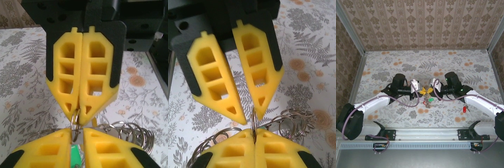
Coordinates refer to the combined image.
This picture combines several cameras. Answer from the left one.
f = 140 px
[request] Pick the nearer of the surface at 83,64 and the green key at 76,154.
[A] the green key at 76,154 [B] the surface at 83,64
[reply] [B]
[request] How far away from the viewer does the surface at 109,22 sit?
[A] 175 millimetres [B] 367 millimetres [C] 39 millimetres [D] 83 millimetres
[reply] [D]
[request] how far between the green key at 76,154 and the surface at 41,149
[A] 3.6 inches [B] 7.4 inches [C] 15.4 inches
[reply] [B]
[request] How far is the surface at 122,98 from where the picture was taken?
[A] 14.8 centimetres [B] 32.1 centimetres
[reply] [B]
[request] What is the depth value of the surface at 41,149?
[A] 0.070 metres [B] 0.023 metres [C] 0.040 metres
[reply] [A]
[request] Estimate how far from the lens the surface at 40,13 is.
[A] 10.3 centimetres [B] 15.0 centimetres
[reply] [A]
